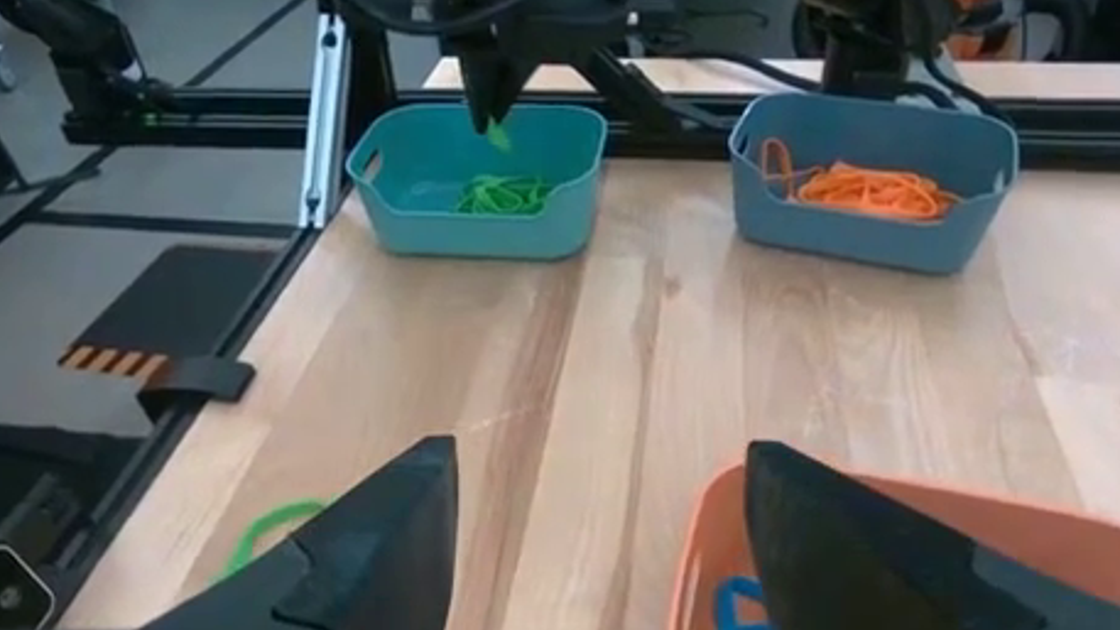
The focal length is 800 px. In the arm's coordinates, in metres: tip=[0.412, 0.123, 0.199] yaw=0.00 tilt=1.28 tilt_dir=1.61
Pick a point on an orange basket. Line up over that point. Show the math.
Orange basket: pixel (1074, 547)
Spot straight below the gripper: below the picture
Gap right in the picture ≈ 0.157 m
Gap up in the picture ≈ 0.093 m
Picture right, in the arm's axes = (cos(yaw), sin(yaw)) = (cos(0.00), sin(0.00)) = (1.000, 0.000)
Picture up, in the arm's axes = (-sin(yaw), cos(yaw)) = (0.000, 1.000)
Move = gap right × picture right + gap up × picture up = 0.157 × (1.000, 0.000) + 0.093 × (0.000, 1.000) = (0.157, 0.093) m
Goal = tip + move = (0.412, 0.123) + (0.157, 0.093) = (0.569, 0.216) m
Distance to move = √(0.157² + 0.093²) = 0.182 m
Lined up already (within 0.02 m)? 0.182 ≥ 0.02, so no
